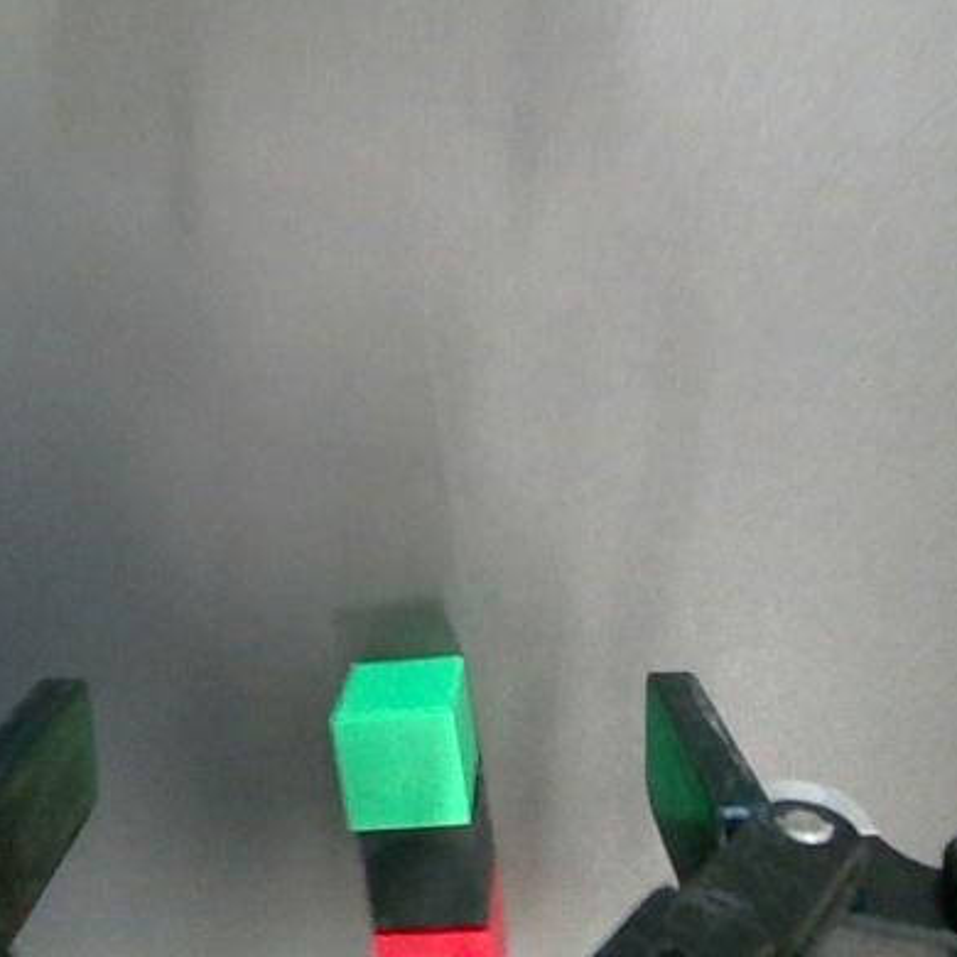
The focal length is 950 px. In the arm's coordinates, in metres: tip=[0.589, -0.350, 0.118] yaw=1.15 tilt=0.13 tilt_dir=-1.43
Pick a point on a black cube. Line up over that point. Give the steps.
Black cube: pixel (425, 874)
Spot straight below the gripper: (444, 521)
Offset right in the image ≈ -0.005 m
Offset up in the image ≈ -0.097 m
Image right, in the arm's axes = (cos(yaw), sin(yaw)) = (cos(1.15), sin(1.15)) = (0.408, 0.913)
Image up, in the arm's axes = (-sin(yaw), cos(yaw)) = (-0.913, 0.408)
Move = offset right × image right + offset up × image up = -0.005 × (0.408, 0.913) + (-0.097) × (-0.913, 0.408) = (0.087, -0.044) m
Goal = tip + move = (0.589, -0.350) + (0.087, -0.044) = (0.676, -0.394) m
Distance to move = √(0.087² + (-0.044)²) = 0.097 m
Lined up before moving (within 0.02 m)? 0.097 ≥ 0.02, so no
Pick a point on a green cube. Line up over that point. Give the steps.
Green cube: pixel (403, 742)
Spot straight below the gripper: (444, 521)
Offset right in the image ≈ -0.007 m
Offset up in the image ≈ -0.045 m
Image right, in the arm's axes = (cos(yaw), sin(yaw)) = (cos(1.15), sin(1.15)) = (0.408, 0.913)
Image up, in the arm's axes = (-sin(yaw), cos(yaw)) = (-0.913, 0.408)
Move = offset right × image right + offset up × image up = -0.007 × (0.408, 0.913) + (-0.045) × (-0.913, 0.408) = (0.038, -0.025) m
Goal = tip + move = (0.589, -0.350) + (0.038, -0.025) = (0.627, -0.375) m
Distance to move = √(0.038² + (-0.025)²) = 0.045 m
Lined up before moving (within 0.02 m)? 0.045 ≥ 0.02, so no
